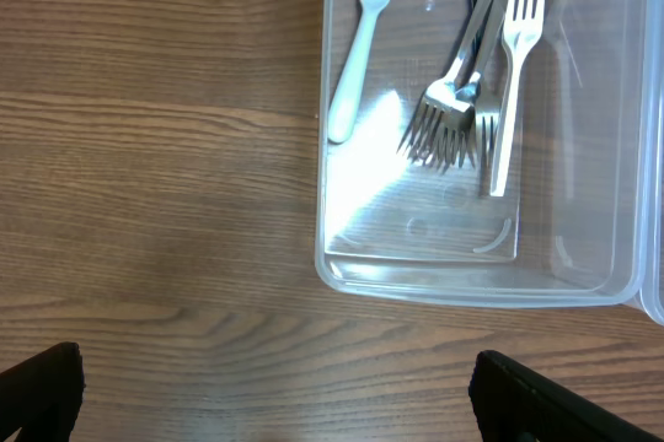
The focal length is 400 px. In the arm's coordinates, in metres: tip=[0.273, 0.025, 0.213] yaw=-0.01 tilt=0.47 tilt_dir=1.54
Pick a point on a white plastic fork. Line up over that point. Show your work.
White plastic fork: at (521, 31)
Going straight down, the gripper lands at: (274, 270)
Error right in the image ≈ 0.189 m
Error up in the image ≈ 0.188 m
Image right, in the arm's axes = (cos(yaw), sin(yaw)) = (cos(-0.01), sin(-0.01)) = (1.000, -0.010)
Image up, in the arm's axes = (-sin(yaw), cos(yaw)) = (0.010, 1.000)
Move = error right × image right + error up × image up = 0.189 × (1.000, -0.010) + 0.188 × (0.010, 1.000) = (0.191, 0.186) m
New position = tip + move = (0.273, 0.025) + (0.191, 0.186) = (0.464, 0.211) m
Length of the move = √(0.191² + 0.186²) = 0.267 m
Lined up already (within 0.02 m)? 0.267 ≥ 0.02, so no
